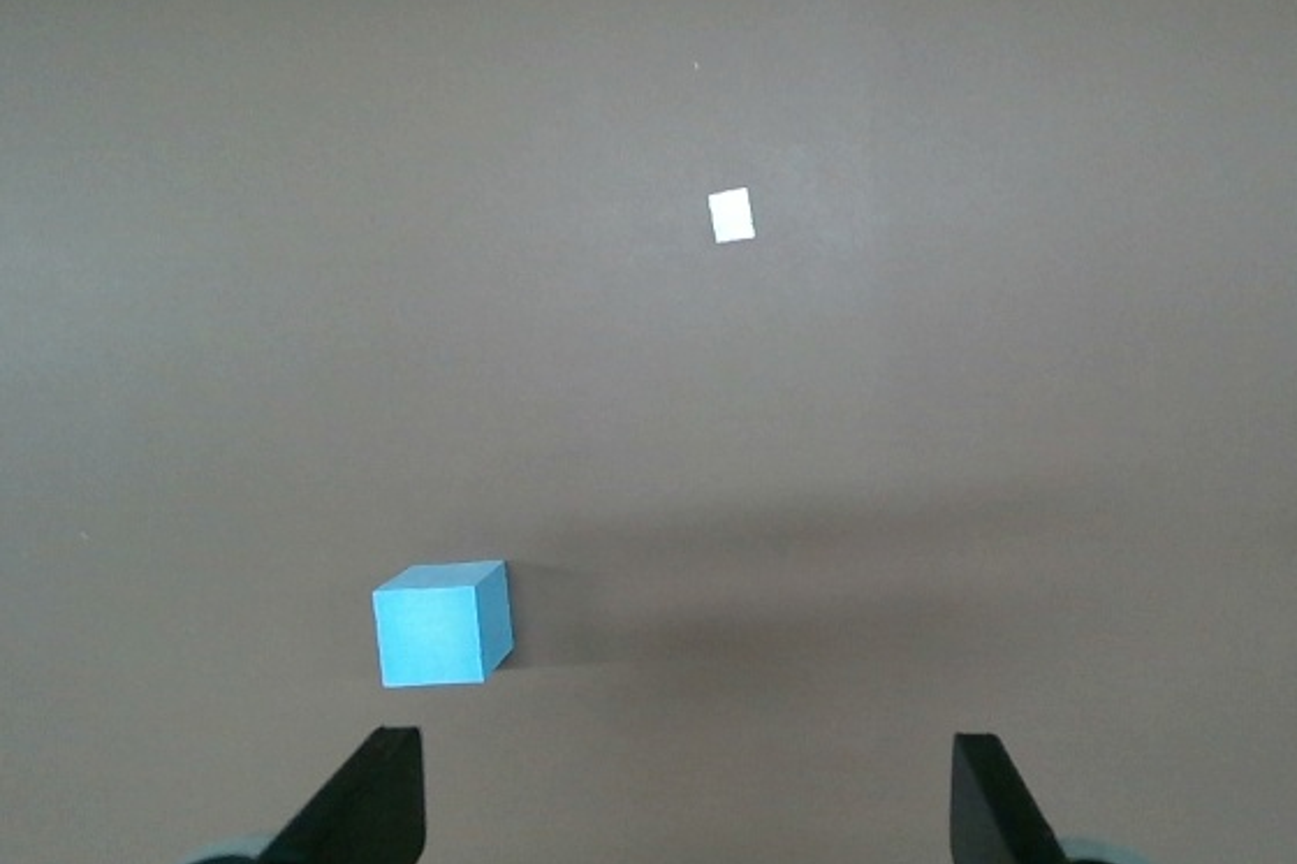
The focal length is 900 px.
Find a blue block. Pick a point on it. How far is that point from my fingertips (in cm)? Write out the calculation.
Where the fingertips would meet: pixel (692, 750), depth ~ 16.4 cm
Blue block: pixel (445, 631), depth ~ 52.3 cm
Ahead = object depth - fingertip depth = 52.3 - 16.4 = 35.9 cm
Right of the fingertips ~ -16.7 cm
Down from the fingertips ~ 6.7 cm
Straight-line distance = sqrt(ahead**2 + right**2 + down**2) = sqrt(35.9**2 + (-16.7)**2 + 6.7**2) = 40.2 cm
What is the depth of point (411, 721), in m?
0.599
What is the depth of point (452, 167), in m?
0.552
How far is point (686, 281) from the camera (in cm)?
55.6
